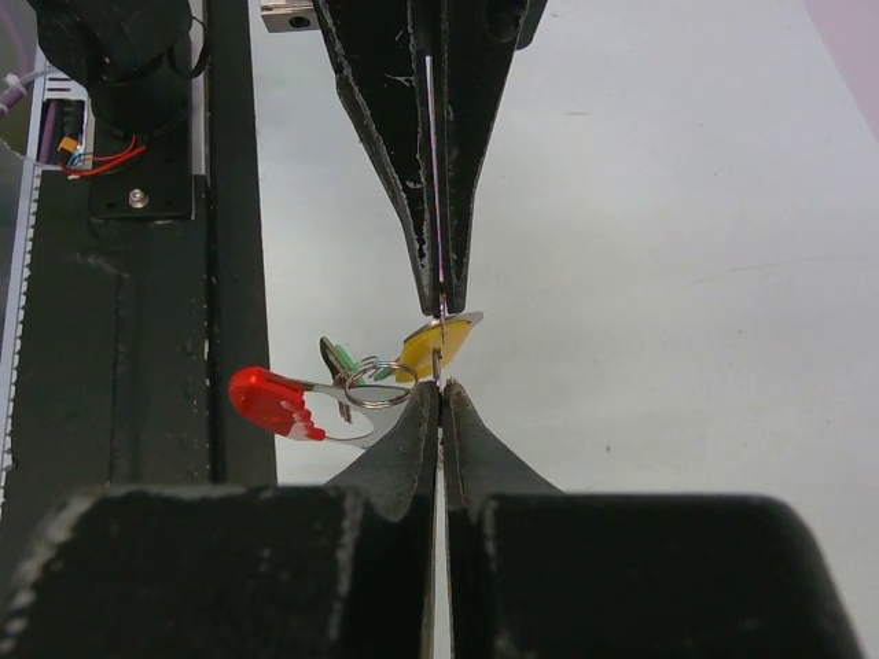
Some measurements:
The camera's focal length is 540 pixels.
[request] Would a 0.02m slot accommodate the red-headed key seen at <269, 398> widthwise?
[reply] no
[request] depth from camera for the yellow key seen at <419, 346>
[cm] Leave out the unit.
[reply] 18.1
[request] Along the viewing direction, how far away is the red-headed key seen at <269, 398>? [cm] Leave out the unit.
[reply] 19.7
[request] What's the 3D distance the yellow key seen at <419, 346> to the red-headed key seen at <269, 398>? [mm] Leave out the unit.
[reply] 61
